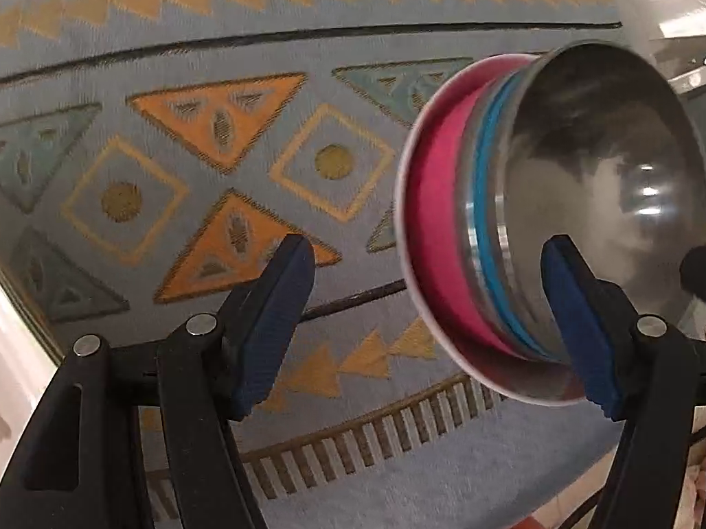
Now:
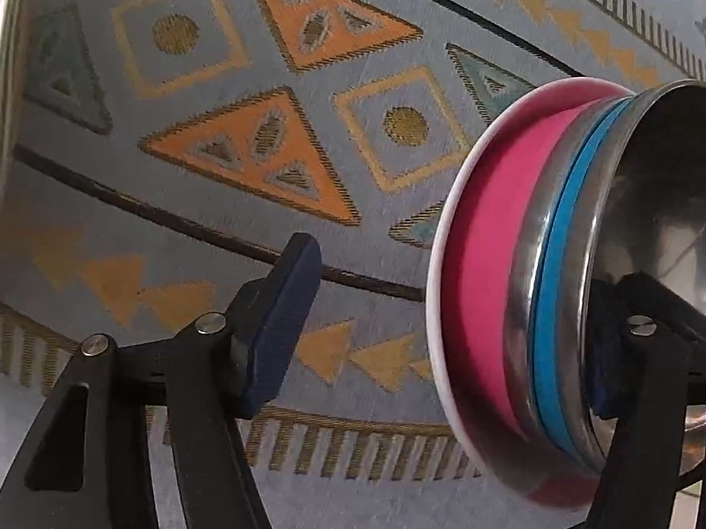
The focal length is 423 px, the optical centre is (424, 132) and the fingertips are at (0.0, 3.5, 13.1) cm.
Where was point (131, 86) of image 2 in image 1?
[117, 262]
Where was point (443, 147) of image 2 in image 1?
[372, 159]
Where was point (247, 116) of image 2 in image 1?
[216, 230]
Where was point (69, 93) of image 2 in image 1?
[77, 299]
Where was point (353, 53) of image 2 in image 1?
[262, 128]
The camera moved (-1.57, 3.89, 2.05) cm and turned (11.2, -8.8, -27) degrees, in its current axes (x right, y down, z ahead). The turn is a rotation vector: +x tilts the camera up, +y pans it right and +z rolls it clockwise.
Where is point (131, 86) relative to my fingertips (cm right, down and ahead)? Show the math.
Same point in image 1: (117, 262)
Lens distortion: large, but it mostly cancels out here
Without the rotation = (117, 262) rotated by (-11.2, 8.8, 27) degrees = (153, 202)
Parallax in y = 202 - 86 = 116 px
Pixels from centre = 202 - 132 = 70 px
Depth = (focal length * move down - pixels from centre * move ahead) / parallax = (423 * 3.89 - 70 * 2.05) / 116 = (1645.47 - 143.5) / 116 = 1501.97 / 116 = 12.9 cm
Right of the camera ≈ -10.9 cm
Down from the camera ≈ -1.7 cm
From the fingertips = (right, down, depth) - fingertips = (-10.9, -1.7, 12.9) - (0.0, 3.5, 13.1) = (-10.9, -5.2, -0.2) cm
Would closing now pinch that exact spot? no
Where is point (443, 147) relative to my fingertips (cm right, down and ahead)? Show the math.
Same point in image 1: (372, 159)
Lens distortion: small
Without the rotation = (372, 159) rotated by (-11.2, 8.8, 27) degrees = (408, 228)
Parallax in y = 228 - 147 = 81 px
Pixels from centre = 228 - 132 = 96 px
Depth = (focal length * move down - pixels from centre * move ahead) / parallax = (423 * 3.89 - 96 * 2.05) / 81 = (1645.47 - 196.8) / 81 = 1448.67 / 81 = 17.9 cm
Right of the camera = (x - centre x) * depth / focal length = (443 - 424) * 17.9 / 423 = 0.8 cm
Down from the camera = (y - centre y) * depth / focal length = (147 - 132) * 17.9 / 423 = 0.6 cm
From the fingertips = (right, down, depth) - fingertips = (0.8, 0.6, 17.9) - (0.0, 3.5, 13.1) = (0.8, -2.9, 4.8) cm
Would closing now pinch that exact spot? no
